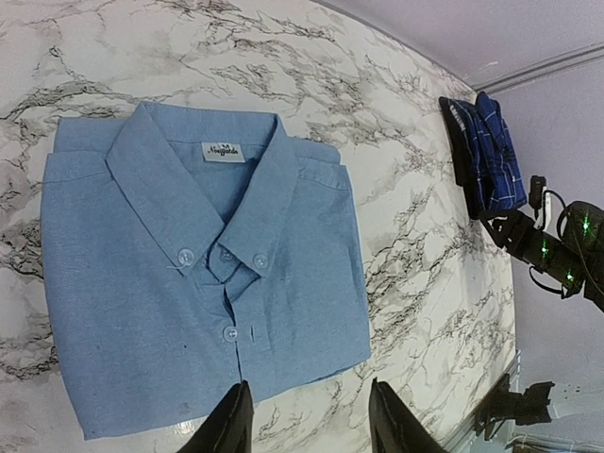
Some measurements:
[request] What are the components, in meters, of the vector that starts at the fingertips and ends at the collar? Use camera axes x forward, y right, z down.
[reply] (0.103, -0.096, -0.078)
